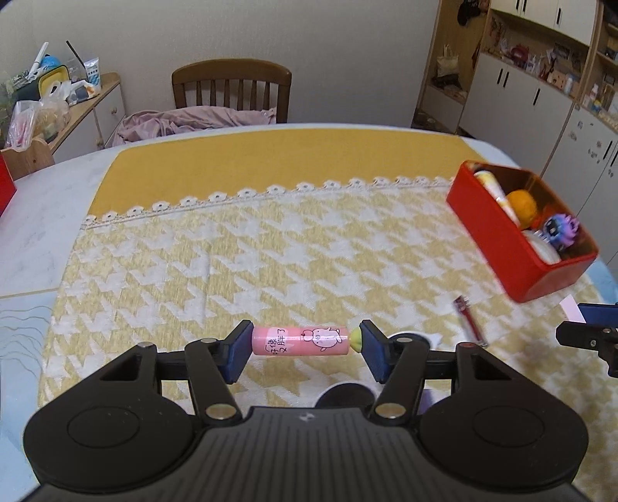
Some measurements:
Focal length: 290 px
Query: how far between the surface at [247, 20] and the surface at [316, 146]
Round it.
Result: 79 cm
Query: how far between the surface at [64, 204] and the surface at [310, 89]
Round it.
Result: 102 cm
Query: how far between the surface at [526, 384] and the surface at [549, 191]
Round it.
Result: 44 cm
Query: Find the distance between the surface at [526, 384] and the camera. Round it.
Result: 6 cm
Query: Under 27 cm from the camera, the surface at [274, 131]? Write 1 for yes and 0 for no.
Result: 0
